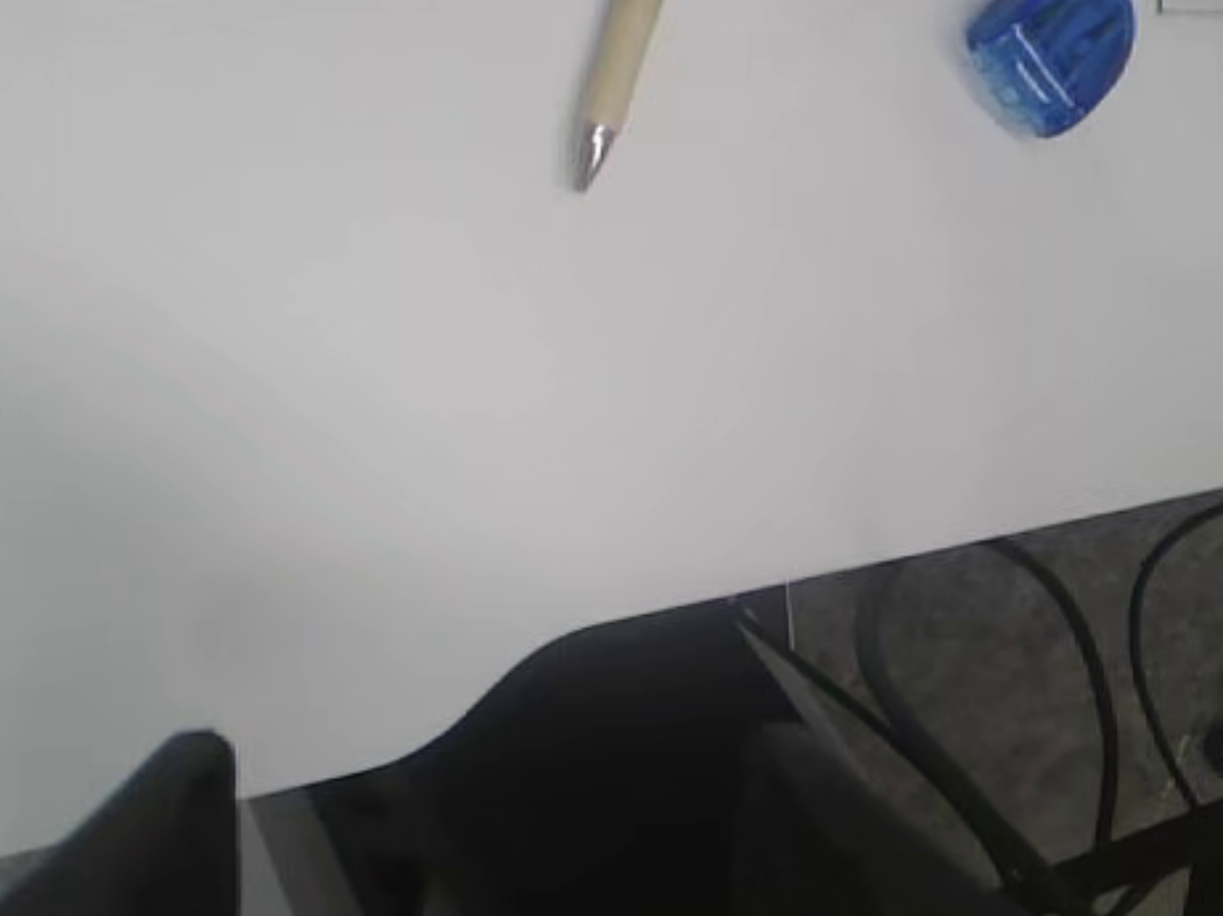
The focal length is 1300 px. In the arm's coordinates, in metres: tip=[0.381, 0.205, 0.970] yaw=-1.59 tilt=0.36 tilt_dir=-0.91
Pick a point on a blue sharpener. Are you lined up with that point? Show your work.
Blue sharpener: pixel (1049, 48)
Spot straight below the gripper: (245, 494)
Gap right in the image ≈ 0.208 m
Gap up in the image ≈ 0.112 m
Image right, in the arm's axes = (cos(yaw), sin(yaw)) = (cos(-1.59), sin(-1.59)) = (-0.019, -1.000)
Image up, in the arm's axes = (-sin(yaw), cos(yaw)) = (1.000, -0.019)
Move = gap right * image right + gap up * image up = 0.208 * (-0.019, -1.000) + 0.112 * (1.000, -0.019) = (0.108, -0.210) m
Target = tip + move = (0.381, 0.205) + (0.108, -0.210) = (0.489, -0.005) m
Distance to move = sqrt(0.108^2 + (-0.210)^2) = 0.236 m
Lined up (within 0.02 m)? 0.236 >= 0.02, so no
